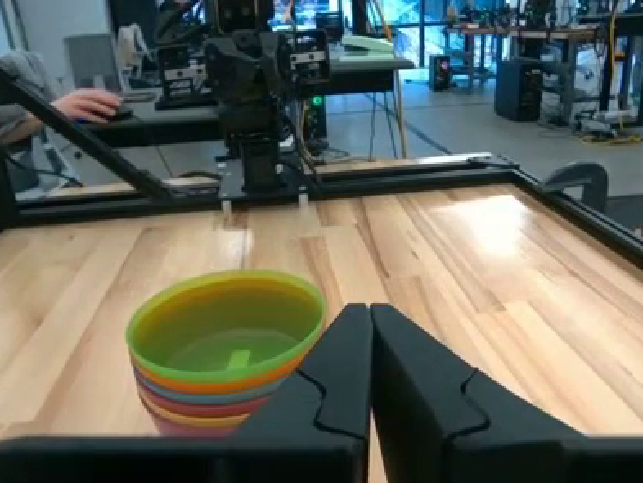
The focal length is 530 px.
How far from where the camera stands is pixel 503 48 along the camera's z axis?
15.917ft

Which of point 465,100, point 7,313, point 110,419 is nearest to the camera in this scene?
point 110,419

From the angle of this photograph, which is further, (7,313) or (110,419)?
(7,313)

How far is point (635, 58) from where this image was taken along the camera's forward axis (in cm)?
392.4

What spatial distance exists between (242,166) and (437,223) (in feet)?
0.919

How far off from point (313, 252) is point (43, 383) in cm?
29.6

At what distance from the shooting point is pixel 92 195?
775mm

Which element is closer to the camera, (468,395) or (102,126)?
(468,395)

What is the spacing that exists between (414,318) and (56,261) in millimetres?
419

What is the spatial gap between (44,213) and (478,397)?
77.4cm

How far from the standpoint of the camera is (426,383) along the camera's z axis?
71mm

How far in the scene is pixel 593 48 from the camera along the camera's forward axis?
13.559ft

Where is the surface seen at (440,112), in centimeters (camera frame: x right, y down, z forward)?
(113.9, -123.1, 502.7)

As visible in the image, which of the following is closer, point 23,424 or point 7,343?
point 23,424

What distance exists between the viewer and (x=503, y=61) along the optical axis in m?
4.575

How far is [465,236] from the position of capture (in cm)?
61.2

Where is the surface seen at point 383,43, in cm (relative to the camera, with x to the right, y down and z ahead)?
(15.1, -47.9, 127.4)

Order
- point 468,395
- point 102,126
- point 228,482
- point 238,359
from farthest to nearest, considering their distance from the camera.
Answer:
point 102,126, point 238,359, point 468,395, point 228,482

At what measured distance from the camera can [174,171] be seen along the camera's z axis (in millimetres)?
1096

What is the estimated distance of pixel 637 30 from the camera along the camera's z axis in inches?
144.23

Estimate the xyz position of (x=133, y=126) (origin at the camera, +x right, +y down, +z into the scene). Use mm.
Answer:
(-403, -246, 1136)

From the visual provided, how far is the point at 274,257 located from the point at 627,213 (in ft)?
8.207

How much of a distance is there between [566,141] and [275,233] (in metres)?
3.793
